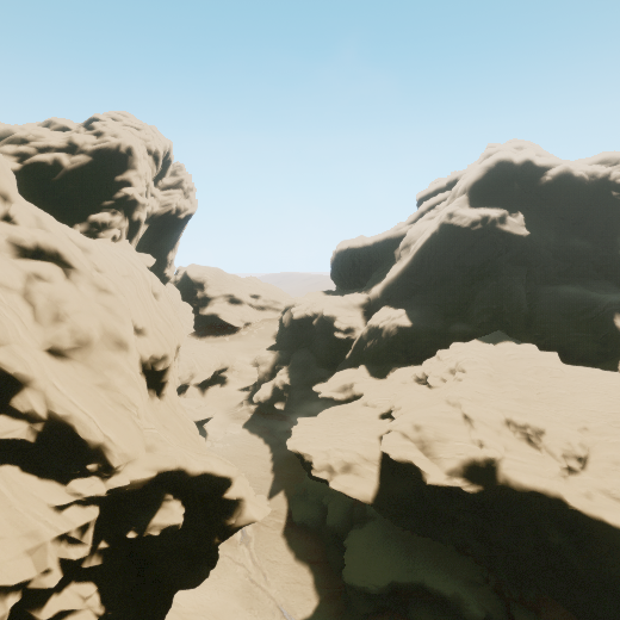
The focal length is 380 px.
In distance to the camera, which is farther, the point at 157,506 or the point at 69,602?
the point at 157,506

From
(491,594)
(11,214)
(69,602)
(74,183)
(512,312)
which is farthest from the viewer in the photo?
(512,312)

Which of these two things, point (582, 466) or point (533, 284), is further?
point (533, 284)

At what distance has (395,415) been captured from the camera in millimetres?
38588

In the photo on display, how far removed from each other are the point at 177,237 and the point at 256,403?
105ft

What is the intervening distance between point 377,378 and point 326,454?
68.0ft

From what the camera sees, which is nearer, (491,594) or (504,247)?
(491,594)

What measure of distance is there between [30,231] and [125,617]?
25.3 m

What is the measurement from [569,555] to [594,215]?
55.9 metres

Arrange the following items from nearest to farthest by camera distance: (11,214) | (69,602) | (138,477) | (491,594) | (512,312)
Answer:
(69,602)
(138,477)
(11,214)
(491,594)
(512,312)

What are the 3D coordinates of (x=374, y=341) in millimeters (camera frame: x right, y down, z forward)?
(10077, 4762, 58050)

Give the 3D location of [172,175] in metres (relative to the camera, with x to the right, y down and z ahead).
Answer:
(-22.06, -21.74, 62.04)

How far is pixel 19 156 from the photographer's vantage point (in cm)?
4043

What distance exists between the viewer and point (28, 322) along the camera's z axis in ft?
80.0

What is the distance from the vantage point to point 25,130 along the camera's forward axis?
139 feet

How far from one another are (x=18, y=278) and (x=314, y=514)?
40.1 metres

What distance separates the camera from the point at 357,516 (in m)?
45.2

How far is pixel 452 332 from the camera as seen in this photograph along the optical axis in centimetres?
5548

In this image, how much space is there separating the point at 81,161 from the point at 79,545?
38.7 metres

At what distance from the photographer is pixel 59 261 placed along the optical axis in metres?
28.2

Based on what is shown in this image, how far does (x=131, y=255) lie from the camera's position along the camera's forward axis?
118 feet

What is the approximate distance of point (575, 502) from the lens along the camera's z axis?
27.0 metres

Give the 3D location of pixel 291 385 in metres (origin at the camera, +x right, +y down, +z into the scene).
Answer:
(-2.89, 12.58, 64.74)
